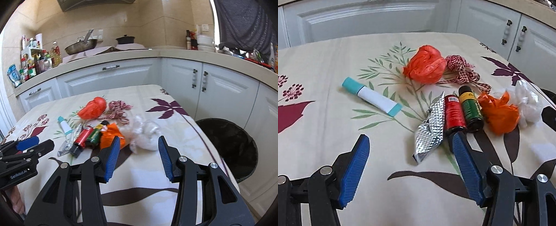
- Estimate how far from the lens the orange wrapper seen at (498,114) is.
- 17.9 cm
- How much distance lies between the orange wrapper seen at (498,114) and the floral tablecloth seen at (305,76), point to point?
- 30.4 cm
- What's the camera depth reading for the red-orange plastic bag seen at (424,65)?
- 21.0 cm
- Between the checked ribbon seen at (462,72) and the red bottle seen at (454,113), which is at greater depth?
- the checked ribbon
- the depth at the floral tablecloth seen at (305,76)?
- 24.1 cm
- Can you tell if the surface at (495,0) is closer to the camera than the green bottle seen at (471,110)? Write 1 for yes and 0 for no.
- 0
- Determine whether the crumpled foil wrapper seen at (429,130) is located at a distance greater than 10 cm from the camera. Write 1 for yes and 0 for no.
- 1
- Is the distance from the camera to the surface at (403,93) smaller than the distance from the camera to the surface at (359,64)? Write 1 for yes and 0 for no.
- 1
